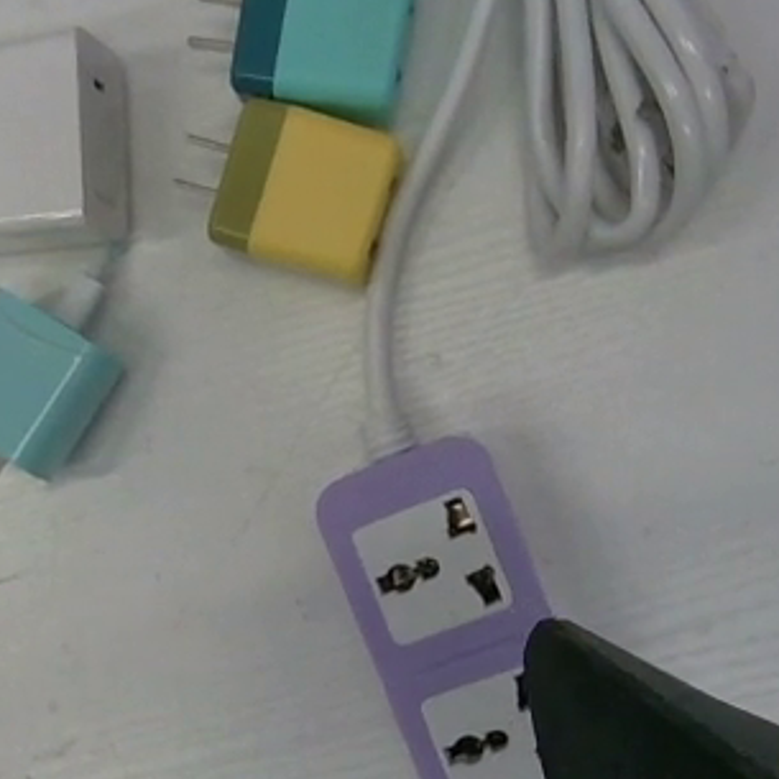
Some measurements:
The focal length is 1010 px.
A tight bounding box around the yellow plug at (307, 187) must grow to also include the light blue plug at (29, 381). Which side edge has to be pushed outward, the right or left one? left
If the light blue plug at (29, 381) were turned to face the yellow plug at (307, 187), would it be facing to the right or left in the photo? right
